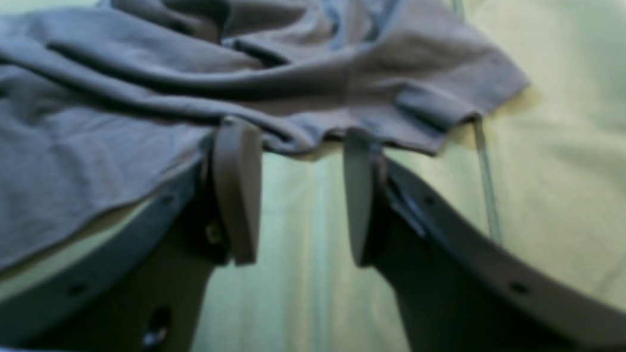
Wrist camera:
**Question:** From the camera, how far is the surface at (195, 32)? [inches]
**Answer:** approximately 13.8 inches

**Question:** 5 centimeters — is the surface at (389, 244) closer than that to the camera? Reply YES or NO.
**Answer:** NO

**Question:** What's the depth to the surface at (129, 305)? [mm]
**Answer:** approximately 60 millimeters

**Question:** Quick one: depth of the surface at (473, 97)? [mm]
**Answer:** approximately 288 millimeters

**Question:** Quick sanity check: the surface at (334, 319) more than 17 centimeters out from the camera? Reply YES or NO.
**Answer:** YES

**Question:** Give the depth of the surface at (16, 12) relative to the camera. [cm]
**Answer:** approximately 42.2 centimeters

